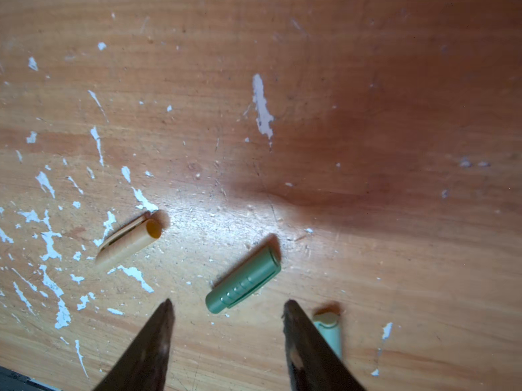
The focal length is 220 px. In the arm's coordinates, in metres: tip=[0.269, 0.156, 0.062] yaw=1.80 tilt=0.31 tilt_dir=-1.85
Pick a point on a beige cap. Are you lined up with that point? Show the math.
Beige cap: pixel (128, 242)
Spot straight below the gripper: (246, 248)
Offset right in the image ~ -0.074 m
Offset up in the image ~ -0.001 m
Image right, in the arm's axes = (cos(yaw), sin(yaw)) = (cos(1.80), sin(1.80)) = (-0.227, 0.974)
Image up, in the arm's axes = (-sin(yaw), cos(yaw)) = (-0.974, -0.227)
Move = offset right * image right + offset up * image up = -0.074 * (-0.227, 0.974) + (-0.001) * (-0.974, -0.227) = (0.018, -0.072) m
New position = tip + move = (0.269, 0.156) + (0.018, -0.072) = (0.287, 0.084) m
Distance to move = sqrt(0.018**2 + (-0.072)**2) = 0.074 m
Lined up (within 0.02 m)? 0.074 >= 0.02, so no
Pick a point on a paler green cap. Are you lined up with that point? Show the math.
Paler green cap: pixel (327, 328)
Spot straight below the gripper: (246, 248)
Offset right in the image ~ 0.050 m
Offset up in the image ~ -0.035 m
Image right, in the arm's axes = (cos(yaw), sin(yaw)) = (cos(1.80), sin(1.80)) = (-0.227, 0.974)
Image up, in the arm's axes = (-sin(yaw), cos(yaw)) = (-0.974, -0.227)
Move = offset right * image right + offset up * image up = 0.050 * (-0.227, 0.974) + (-0.035) * (-0.974, -0.227) = (0.023, 0.057) m
New position = tip + move = (0.269, 0.156) + (0.023, 0.057) = (0.292, 0.213) m
Distance to move = sqrt(0.023**2 + 0.057**2) = 0.061 m
Lined up (within 0.02 m)? 0.061 >= 0.02, so no
